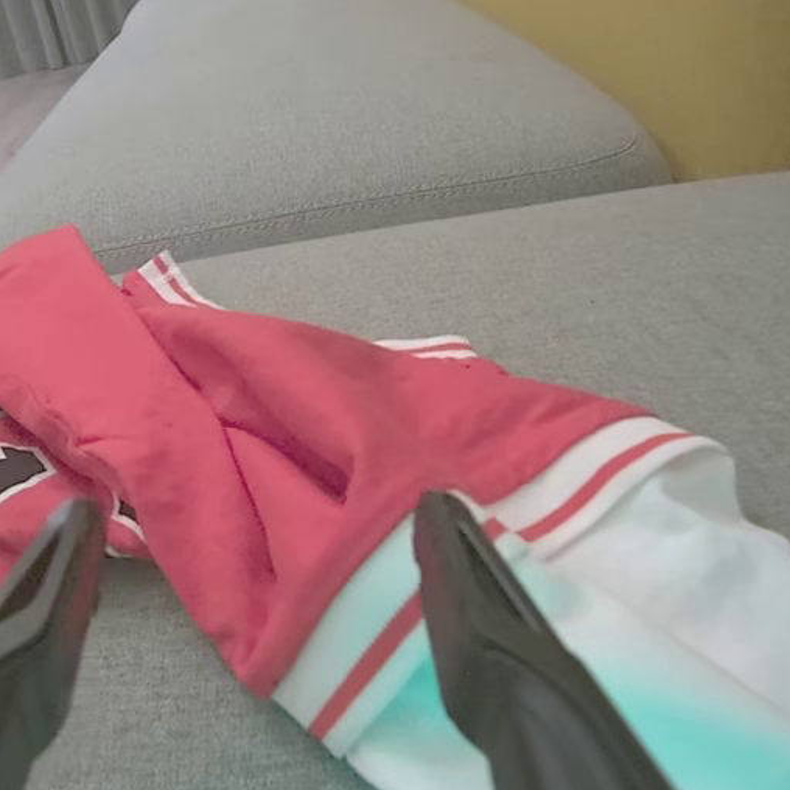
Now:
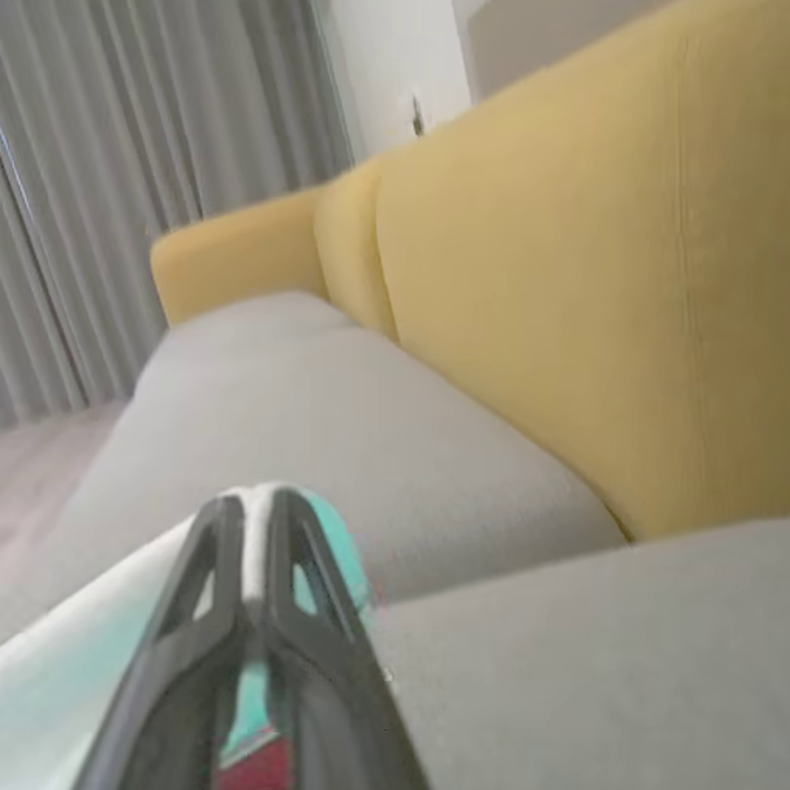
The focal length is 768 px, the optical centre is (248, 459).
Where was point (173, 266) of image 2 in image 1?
out of view
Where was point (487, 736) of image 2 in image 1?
[535, 324]
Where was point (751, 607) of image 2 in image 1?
out of view
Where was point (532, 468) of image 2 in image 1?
[592, 109]
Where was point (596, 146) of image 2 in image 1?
out of view
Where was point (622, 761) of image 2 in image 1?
[707, 354]
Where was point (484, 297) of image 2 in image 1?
out of view
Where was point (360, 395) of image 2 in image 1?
[391, 29]
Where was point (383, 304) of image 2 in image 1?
out of view
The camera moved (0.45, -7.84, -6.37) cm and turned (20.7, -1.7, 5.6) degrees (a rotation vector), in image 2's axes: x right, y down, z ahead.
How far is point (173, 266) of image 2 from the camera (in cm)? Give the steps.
Same point in image 1: out of view, so can't triangulate
Depth ≈ 279.4 cm
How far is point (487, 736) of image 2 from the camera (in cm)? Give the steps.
Same point in image 1: (535, 324)
Lens distortion: small
Without the rotation = (535, 324) rotated by (-20.7, 1.7, -5.6) degrees = (559, 575)
Shift in y = 575 − 736 = -161 px
Pixels from centre = 575 − 459 = 116 px
Depth = (focal length × move down − pixels from centre × move ahead) / shift = (768 × (-7.84) − 116 × (-6.37)) / (-161) = (-6021.12 − (-738.92)) / (-161) = -5282.2 / (-161) = 32.8 cm
